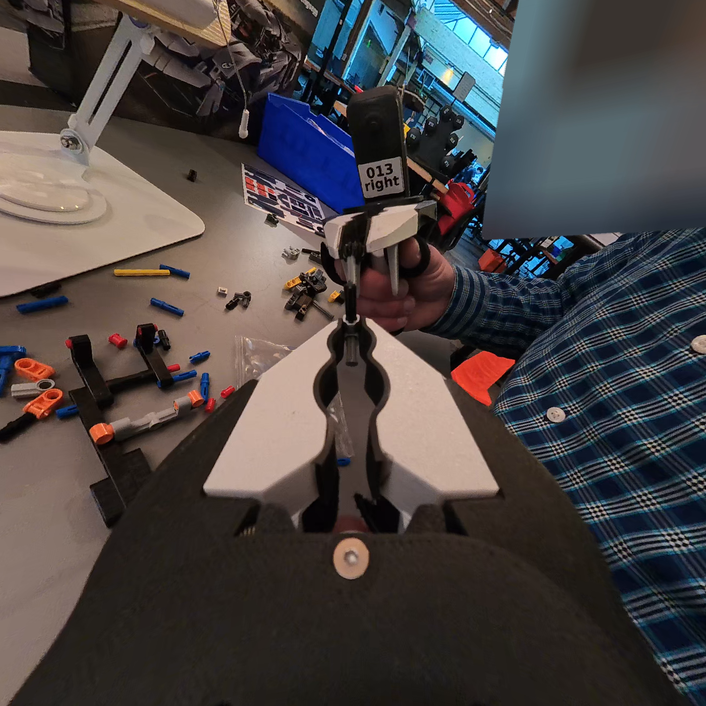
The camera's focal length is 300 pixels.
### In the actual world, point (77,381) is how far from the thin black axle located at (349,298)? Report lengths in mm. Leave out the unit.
171

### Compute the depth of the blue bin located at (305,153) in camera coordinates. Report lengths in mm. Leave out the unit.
556

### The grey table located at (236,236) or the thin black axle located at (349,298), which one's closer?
thin black axle

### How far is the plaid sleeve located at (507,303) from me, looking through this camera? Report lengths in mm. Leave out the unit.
366

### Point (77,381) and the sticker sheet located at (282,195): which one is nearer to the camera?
point (77,381)

